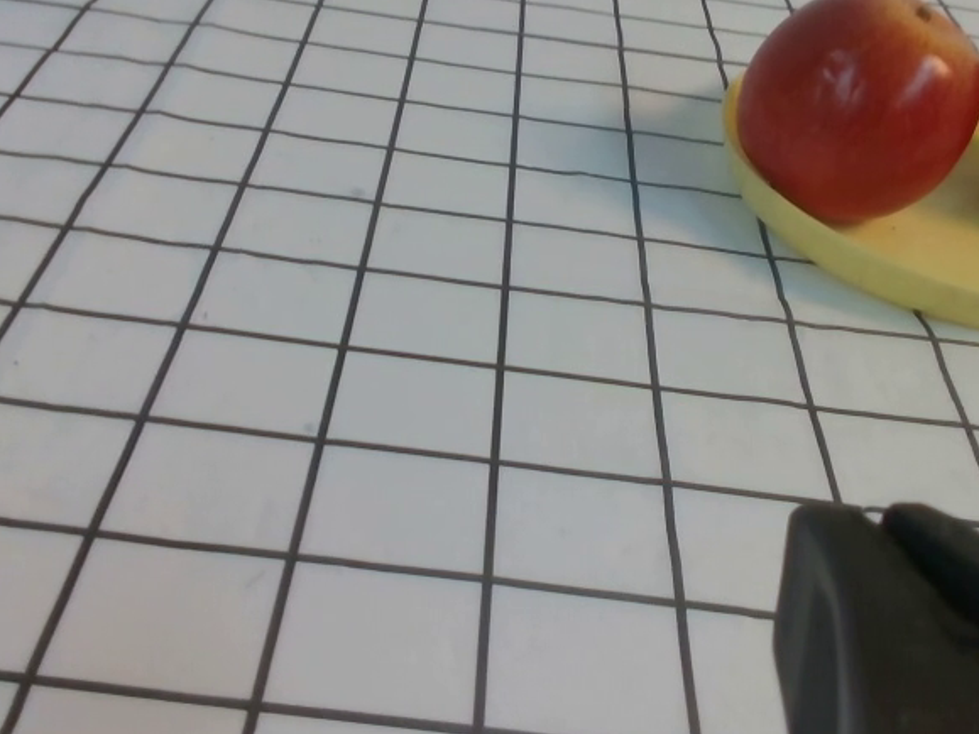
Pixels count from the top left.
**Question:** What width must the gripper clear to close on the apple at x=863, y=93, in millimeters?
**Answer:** 80

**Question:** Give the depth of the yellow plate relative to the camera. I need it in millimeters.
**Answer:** 390

